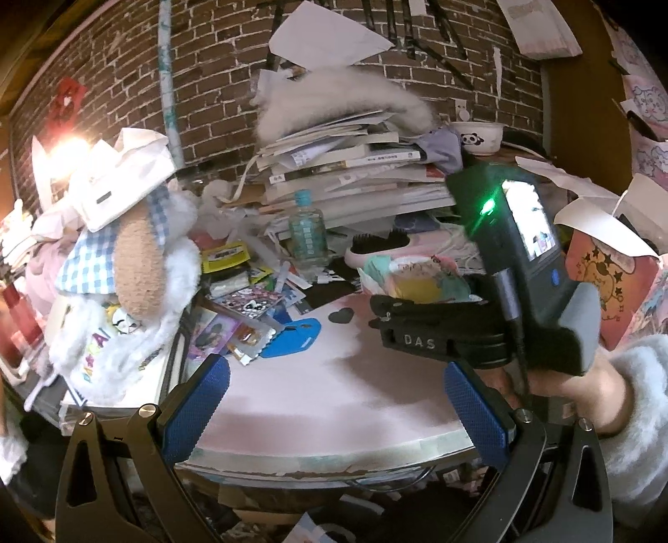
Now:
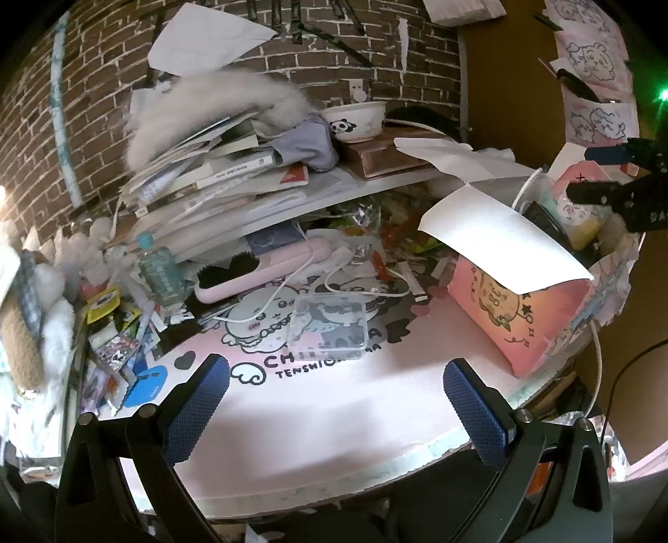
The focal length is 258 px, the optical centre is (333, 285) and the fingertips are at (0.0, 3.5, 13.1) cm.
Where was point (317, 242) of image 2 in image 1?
[455, 232]
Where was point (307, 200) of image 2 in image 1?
[450, 195]
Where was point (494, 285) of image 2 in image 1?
[596, 274]
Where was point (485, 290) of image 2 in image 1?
[589, 279]
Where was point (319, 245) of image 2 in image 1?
[457, 235]
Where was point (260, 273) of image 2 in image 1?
[413, 249]
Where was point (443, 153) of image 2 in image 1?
[555, 174]
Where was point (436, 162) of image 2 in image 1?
[553, 179]
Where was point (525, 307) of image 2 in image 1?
[617, 289]
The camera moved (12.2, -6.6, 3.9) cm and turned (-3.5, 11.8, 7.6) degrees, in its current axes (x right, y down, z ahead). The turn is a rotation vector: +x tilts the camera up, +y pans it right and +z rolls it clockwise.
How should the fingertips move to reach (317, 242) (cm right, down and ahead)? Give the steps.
Same point in image 1: (455, 232)
Lens distortion: too large to triangulate
Estimated depth ≈ 35.5 cm
Right of the camera = (x − centre x) × depth / focal length = (317 − 333) × 35.5 / 258 = -2.2 cm
Down from the camera = (y − centre y) × depth / focal length = (242 − 285) × 35.5 / 258 = -5.9 cm
Offset = (right, down, depth) − fingertips = (-2.2, -5.9, 35.5) − (0.0, 3.5, 13.1) = (-2.2, -9.4, 22.4) cm
Between the fingers? no
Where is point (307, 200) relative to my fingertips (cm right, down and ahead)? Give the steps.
Same point in image 1: (450, 195)
Lens distortion: too large to triangulate
Estimated depth ≈ 33.3 cm
Right of the camera ≈ -3.6 cm
Down from the camera ≈ -11.4 cm
Offset = (right, down, depth) − fingertips = (-3.6, -11.4, 33.3) − (0.0, 3.5, 13.1) = (-3.6, -14.9, 20.2) cm
Between the fingers? no
